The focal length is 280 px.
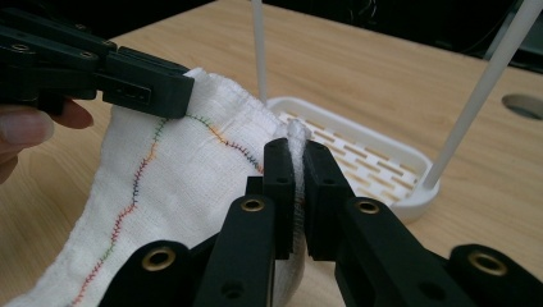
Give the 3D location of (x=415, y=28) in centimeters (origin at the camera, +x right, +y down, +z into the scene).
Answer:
(80.3, -69.6, 152.6)

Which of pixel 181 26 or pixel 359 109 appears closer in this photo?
pixel 359 109

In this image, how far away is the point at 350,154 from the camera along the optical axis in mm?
241

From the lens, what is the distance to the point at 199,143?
12.8 centimetres

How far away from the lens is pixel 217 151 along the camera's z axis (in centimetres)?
12.5

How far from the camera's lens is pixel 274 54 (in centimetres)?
40.3

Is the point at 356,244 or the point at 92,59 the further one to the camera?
the point at 92,59

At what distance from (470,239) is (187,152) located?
7.94 inches

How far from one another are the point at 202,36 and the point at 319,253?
453 mm

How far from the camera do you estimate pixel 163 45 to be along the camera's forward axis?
435 millimetres

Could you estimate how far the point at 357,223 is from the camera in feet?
0.214

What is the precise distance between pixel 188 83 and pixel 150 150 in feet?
0.135

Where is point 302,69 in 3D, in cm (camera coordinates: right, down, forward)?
(4.3, -11.2, 36.9)

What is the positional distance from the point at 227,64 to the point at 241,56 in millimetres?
27

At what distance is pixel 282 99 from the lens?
0.280 metres

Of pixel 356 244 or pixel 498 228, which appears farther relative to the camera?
pixel 498 228

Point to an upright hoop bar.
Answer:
(477,96)

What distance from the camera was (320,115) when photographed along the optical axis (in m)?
0.266
